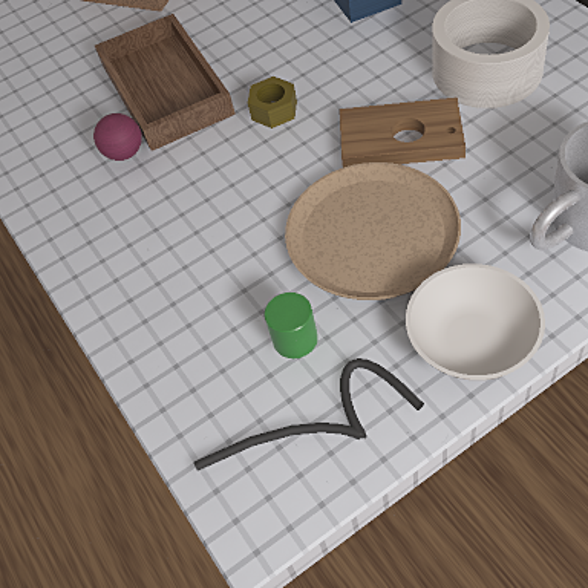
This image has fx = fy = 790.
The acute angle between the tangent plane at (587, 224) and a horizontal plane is 87 degrees.
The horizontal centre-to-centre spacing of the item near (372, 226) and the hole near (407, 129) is 10.3 centimetres.
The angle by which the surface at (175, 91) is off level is 0 degrees.
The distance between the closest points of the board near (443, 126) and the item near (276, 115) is 4.1 centimetres.
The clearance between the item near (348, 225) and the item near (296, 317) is 2.4 centimetres.
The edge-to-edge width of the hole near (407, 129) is 2.8 centimetres.
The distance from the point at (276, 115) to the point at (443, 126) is 14.3 centimetres.
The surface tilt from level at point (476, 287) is 51 degrees.
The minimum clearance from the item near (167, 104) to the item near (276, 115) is 1.6 centimetres.
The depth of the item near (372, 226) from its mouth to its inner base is 0.9 centimetres.
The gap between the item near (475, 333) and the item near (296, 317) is 6.3 centimetres.
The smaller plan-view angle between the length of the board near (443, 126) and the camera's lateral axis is 0 degrees.
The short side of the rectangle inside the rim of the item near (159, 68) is 7.0 centimetres.
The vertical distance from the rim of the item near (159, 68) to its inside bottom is 1.9 centimetres.
